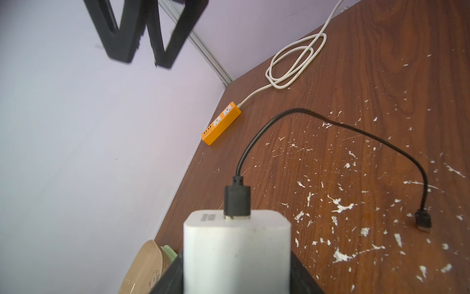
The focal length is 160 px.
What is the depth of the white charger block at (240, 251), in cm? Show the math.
Real size: about 4.3 cm
Edge pixels: (184, 251), (290, 251)
Apparent size = 290 - 184 = 106 px
Distance = focal length * real size / apparent size = 160 * 4.3 / 106 = 6.5 cm
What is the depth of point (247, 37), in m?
0.60
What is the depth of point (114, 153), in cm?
48.3
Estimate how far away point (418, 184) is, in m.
0.18
